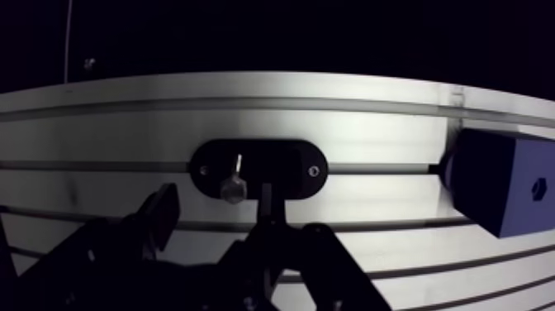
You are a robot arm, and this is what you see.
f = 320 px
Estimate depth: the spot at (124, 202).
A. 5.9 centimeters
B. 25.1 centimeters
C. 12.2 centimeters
B
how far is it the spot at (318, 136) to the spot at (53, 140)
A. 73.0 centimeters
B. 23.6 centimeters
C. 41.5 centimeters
B
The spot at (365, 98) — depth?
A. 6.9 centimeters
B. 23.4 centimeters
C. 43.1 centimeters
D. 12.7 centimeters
B
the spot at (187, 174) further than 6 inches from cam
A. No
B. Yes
B
